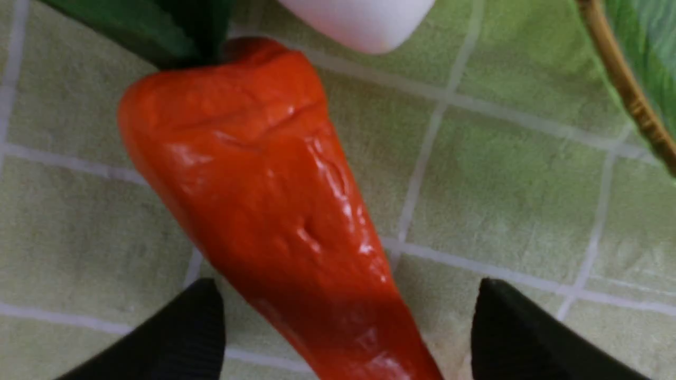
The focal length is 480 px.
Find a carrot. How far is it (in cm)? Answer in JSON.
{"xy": [228, 133], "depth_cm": 8.2}
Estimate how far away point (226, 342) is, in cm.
12.5
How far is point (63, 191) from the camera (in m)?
0.113
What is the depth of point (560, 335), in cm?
8.8
